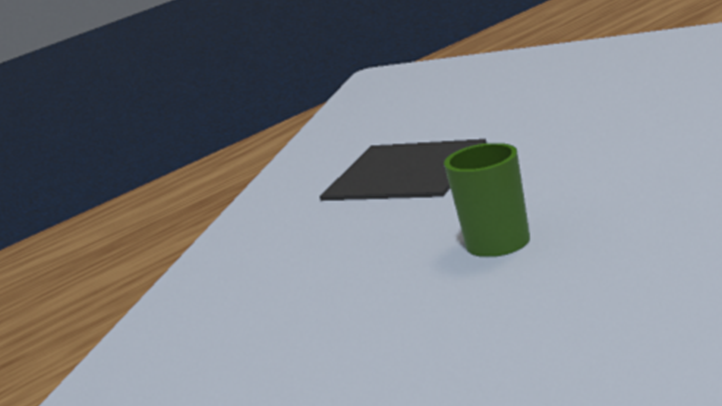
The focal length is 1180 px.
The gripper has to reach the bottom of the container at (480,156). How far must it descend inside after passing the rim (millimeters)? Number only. 44
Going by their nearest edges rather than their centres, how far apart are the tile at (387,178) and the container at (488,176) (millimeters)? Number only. 59
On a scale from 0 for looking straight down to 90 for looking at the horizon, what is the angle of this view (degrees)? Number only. 69
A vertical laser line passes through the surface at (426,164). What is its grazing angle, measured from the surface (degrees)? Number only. 90
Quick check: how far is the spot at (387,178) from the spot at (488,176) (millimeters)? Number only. 144
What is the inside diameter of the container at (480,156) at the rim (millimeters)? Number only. 30
